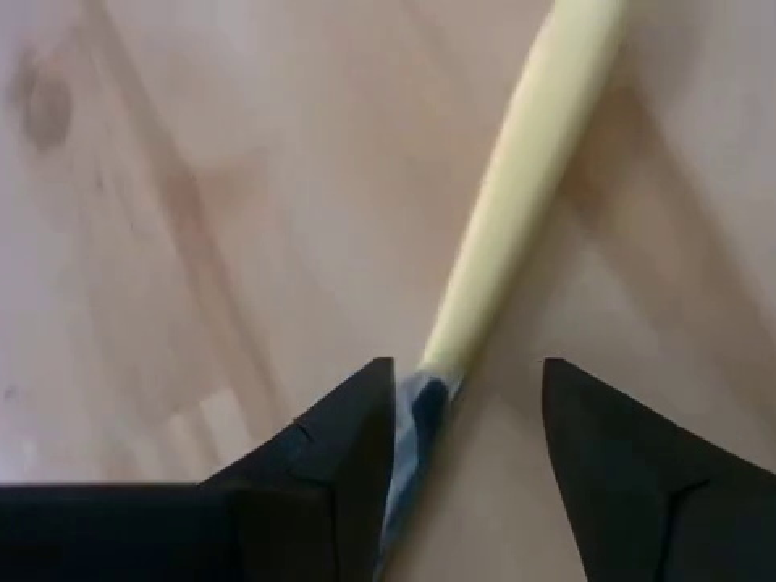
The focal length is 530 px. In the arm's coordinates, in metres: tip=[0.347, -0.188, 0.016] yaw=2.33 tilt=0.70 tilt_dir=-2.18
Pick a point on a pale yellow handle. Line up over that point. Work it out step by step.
Pale yellow handle: at (566, 67)
Where the gripper would land: (481, 396)
Error right in the image ≈ 0.024 m
Error up in the image ≈ 0.073 m
Image right, in the arm's axes = (cos(yaw), sin(yaw)) = (cos(2.33), sin(2.33)) = (-0.688, 0.725)
Image up, in the arm's axes = (-sin(yaw), cos(yaw)) = (-0.725, -0.688)
Move = error right × image right + error up × image up = 0.024 × (-0.688, 0.725) + 0.073 × (-0.725, -0.688) = (-0.069, -0.033) m
Target = tip + move = (0.347, -0.188) + (-0.069, -0.033) = (0.278, -0.221) m
Length of the move = √((-0.069)² + (-0.033)²) = 0.076 m
Lined up already (within 0.02 m)? 0.076 ≥ 0.02, so no
